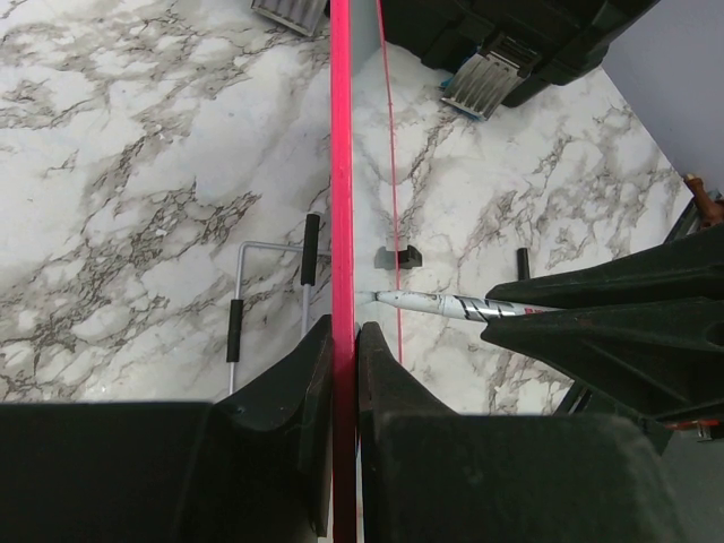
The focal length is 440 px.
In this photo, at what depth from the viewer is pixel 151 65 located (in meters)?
0.389

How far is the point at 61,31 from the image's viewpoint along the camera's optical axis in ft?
1.202

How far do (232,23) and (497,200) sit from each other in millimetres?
338

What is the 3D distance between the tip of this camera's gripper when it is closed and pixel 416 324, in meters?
0.301

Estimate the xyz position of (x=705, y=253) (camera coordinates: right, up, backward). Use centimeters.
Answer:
(11.7, 0.8, -15.0)

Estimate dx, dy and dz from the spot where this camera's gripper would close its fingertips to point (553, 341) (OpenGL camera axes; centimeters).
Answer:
(8.2, -0.7, -2.7)

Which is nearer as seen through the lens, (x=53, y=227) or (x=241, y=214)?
(x=53, y=227)

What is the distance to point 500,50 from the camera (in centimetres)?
44.4

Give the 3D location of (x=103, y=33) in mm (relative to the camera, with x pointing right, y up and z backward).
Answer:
(-226, 211, -379)

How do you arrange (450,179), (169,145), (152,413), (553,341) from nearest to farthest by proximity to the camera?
(152,413), (553,341), (169,145), (450,179)

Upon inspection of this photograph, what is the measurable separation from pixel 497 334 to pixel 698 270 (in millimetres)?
72

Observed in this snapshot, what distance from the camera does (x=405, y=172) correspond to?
47.5cm

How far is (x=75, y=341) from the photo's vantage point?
1.068ft

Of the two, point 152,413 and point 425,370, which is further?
point 425,370

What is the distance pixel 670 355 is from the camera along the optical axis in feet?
0.533

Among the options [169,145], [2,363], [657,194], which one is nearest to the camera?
[2,363]

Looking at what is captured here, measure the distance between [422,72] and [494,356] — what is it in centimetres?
33.3

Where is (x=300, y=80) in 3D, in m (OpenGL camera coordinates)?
(-0.065, 0.198, -0.446)

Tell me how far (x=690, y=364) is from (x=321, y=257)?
1.004 ft

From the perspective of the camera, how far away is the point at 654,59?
633mm

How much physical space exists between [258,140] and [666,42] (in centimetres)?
59.3

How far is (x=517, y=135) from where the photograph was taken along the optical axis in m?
0.555

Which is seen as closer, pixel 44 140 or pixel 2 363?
pixel 2 363

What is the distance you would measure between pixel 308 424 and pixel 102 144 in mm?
373

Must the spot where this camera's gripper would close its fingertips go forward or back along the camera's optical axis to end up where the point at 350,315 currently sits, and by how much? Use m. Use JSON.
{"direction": "back", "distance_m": 0.028}

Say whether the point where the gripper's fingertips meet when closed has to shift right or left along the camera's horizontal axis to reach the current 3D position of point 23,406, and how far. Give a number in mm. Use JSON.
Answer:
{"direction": "left", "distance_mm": 21}

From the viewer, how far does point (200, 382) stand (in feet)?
1.161
